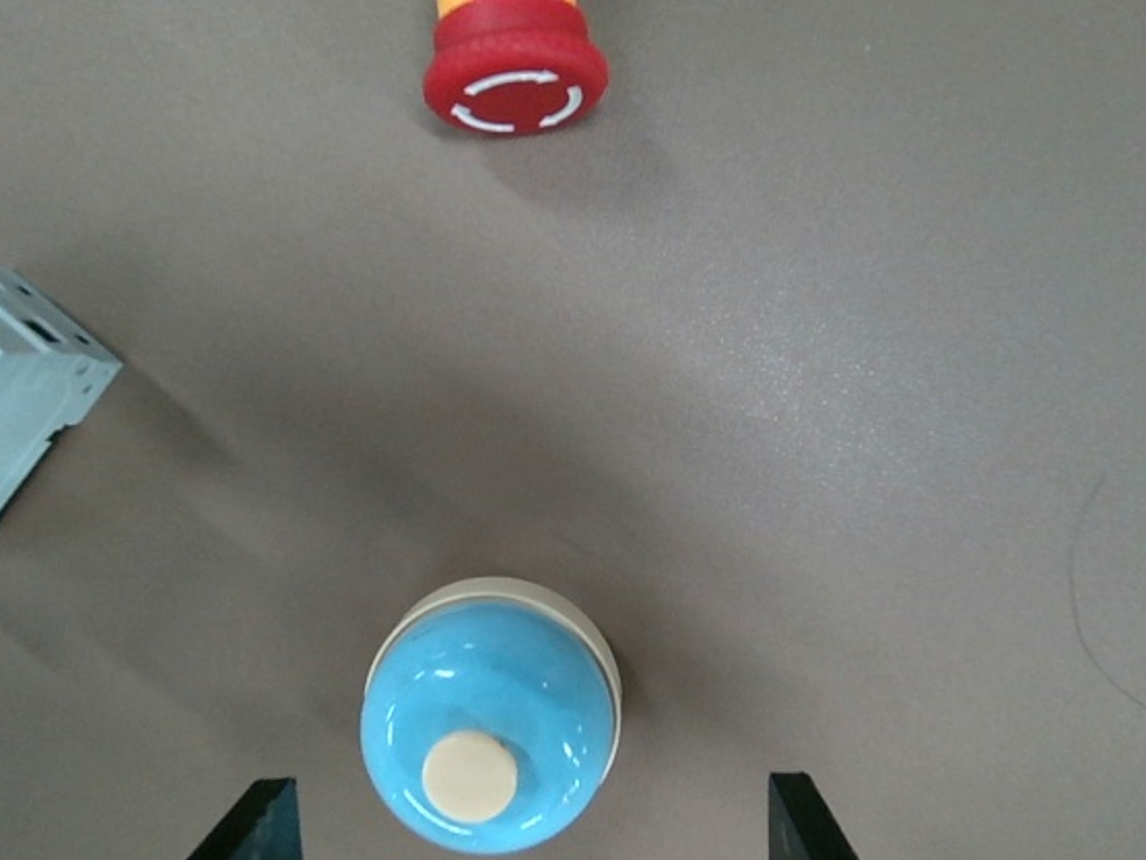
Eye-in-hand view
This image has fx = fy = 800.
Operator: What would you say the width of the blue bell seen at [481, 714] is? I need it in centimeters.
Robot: 5.8 centimeters
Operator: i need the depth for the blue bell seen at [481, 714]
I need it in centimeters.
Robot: 16.8 centimeters
